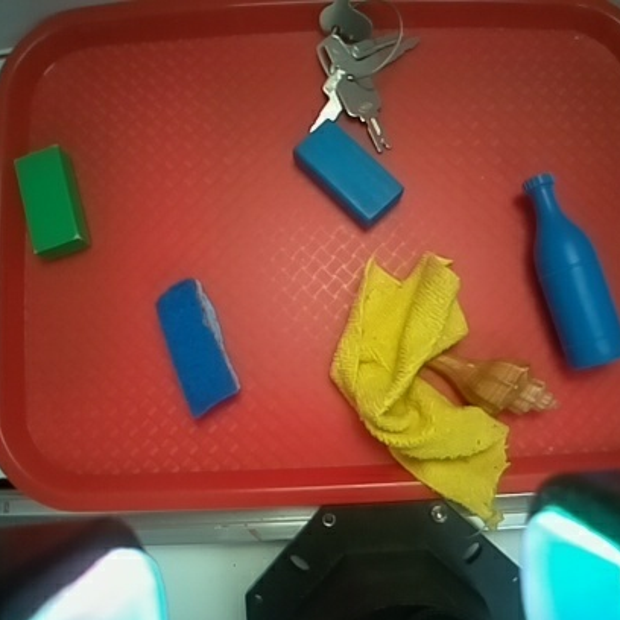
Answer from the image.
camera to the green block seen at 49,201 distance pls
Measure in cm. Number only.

27.7

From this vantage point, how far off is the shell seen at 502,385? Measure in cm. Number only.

26.3

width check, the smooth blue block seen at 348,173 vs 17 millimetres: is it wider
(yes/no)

Yes.

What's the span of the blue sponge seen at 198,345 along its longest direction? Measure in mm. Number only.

73

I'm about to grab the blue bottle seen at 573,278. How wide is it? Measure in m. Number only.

0.034

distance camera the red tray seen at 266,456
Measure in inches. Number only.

11.2

